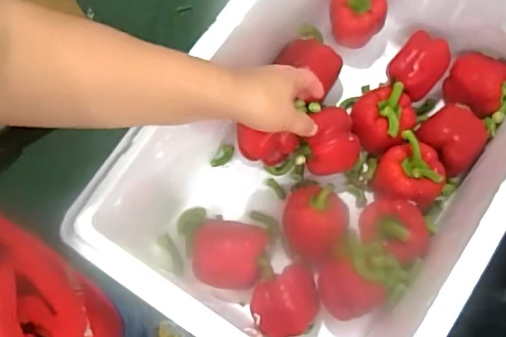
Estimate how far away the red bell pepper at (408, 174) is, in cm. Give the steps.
Opposite edges: (426, 144), (383, 198)
Real size ≈ 8.9 cm
Size in the image = sqrt((426 - 383)^2 + (198 - 144)^2) = 69 px
Focal length ≈ 530 px
Depth = focal length * real size / size in the image = 530 * 8.9 / 69 = 68.4 cm
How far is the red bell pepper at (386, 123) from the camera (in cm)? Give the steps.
Opposite edges: (353, 130), (410, 100)
Real size ≈ 8.6 cm
Size in the image = sqrt((410 - 353)^2 + (130 - 100)^2) = 64 px
Depth = focal length * real size / size in the image = 530 * 8.6 / 64 = 71.2 cm
